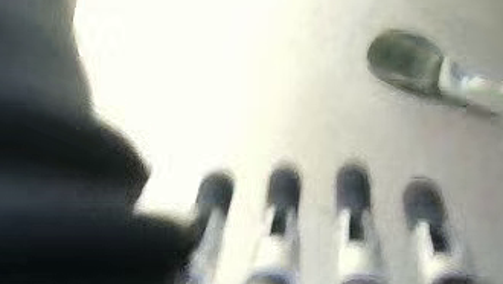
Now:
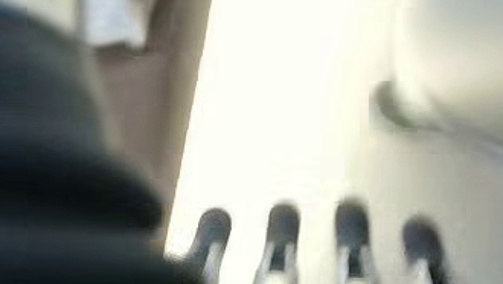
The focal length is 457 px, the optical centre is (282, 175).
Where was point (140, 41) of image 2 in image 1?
hidden
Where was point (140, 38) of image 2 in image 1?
hidden
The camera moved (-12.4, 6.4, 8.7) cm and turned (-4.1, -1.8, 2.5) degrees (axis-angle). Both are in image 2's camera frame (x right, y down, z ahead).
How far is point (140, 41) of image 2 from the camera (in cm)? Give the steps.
Same point in image 1: hidden, so can't triangulate
Depth by eye ≈ 40.8 cm
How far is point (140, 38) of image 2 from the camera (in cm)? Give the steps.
Same point in image 1: hidden, so can't triangulate
Depth by eye ≈ 40.2 cm
